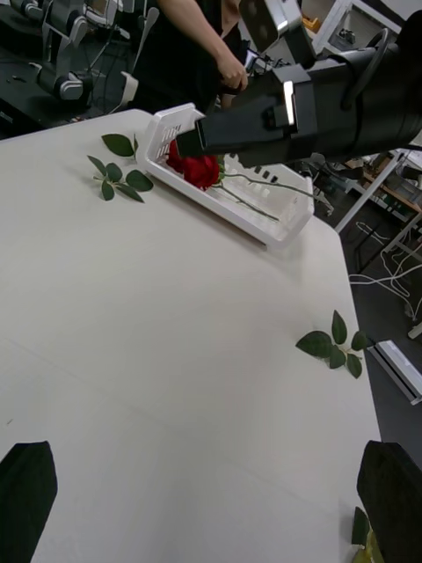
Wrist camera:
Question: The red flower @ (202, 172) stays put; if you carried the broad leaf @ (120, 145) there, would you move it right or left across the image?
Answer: right

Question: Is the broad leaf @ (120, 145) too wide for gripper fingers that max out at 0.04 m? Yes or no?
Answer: yes

